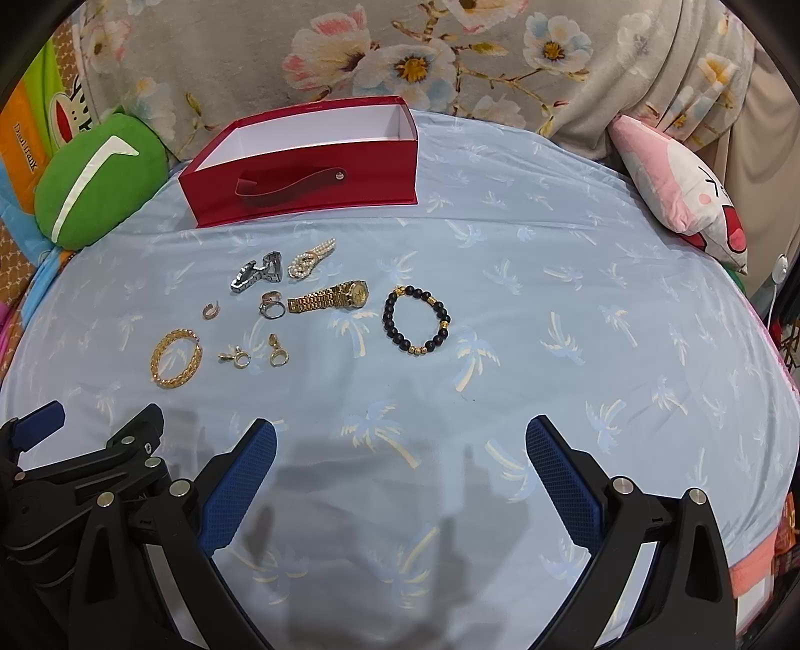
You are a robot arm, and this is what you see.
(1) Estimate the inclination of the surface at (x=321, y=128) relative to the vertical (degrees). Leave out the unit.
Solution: 5
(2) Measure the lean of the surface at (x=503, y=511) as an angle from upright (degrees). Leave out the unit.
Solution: 90
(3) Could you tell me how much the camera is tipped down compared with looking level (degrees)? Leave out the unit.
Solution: 50
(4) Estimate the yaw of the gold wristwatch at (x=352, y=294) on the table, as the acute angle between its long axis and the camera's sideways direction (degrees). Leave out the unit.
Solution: 3
